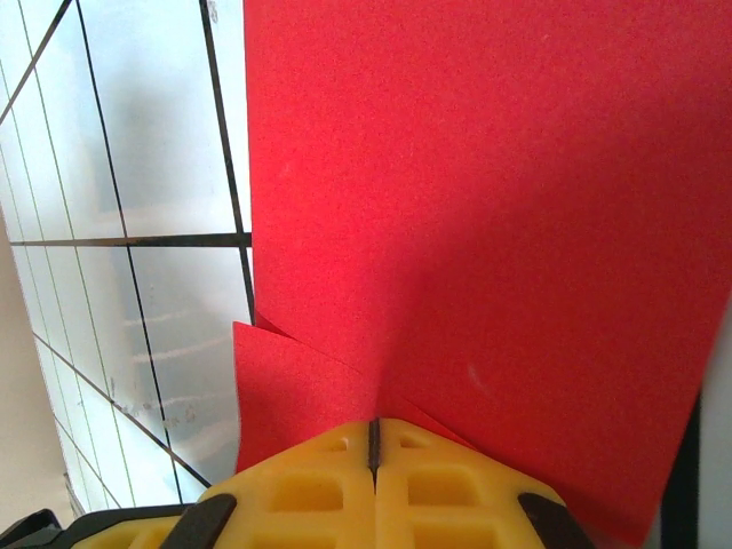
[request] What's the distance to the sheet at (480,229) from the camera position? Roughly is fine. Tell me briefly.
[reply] The sheet at (480,229) has a depth from the camera of 7 centimeters.
